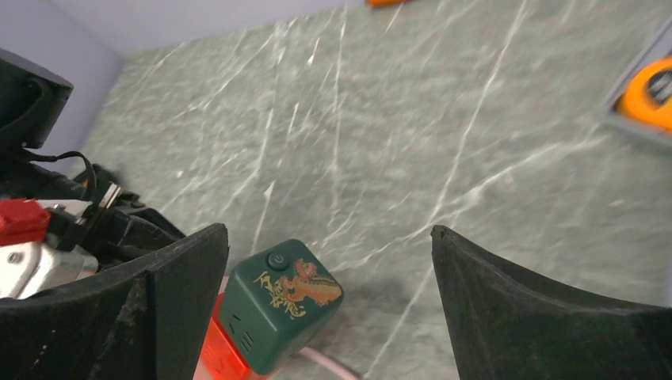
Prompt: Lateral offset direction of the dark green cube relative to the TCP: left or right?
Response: left

